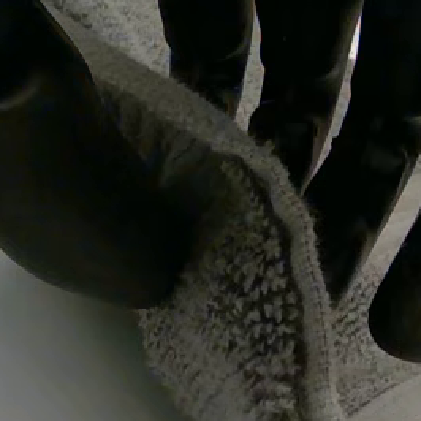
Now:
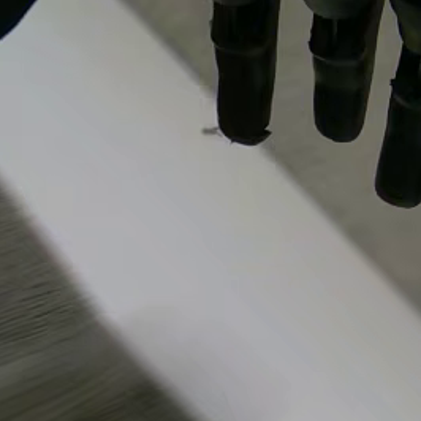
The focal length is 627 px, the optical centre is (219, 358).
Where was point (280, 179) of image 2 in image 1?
out of view
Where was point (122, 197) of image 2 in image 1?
out of view
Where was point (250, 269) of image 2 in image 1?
out of view
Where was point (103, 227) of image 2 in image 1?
out of view
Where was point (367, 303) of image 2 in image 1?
out of view
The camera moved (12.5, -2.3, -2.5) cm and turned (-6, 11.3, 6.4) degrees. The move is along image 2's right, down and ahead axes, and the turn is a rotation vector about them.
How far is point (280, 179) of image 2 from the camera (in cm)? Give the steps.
Match in image 1: out of view, so can't triangulate
Depth ~ 63.7 cm
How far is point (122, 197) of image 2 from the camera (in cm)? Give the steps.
Match in image 1: out of view, so can't triangulate
Depth ~ 41.6 cm
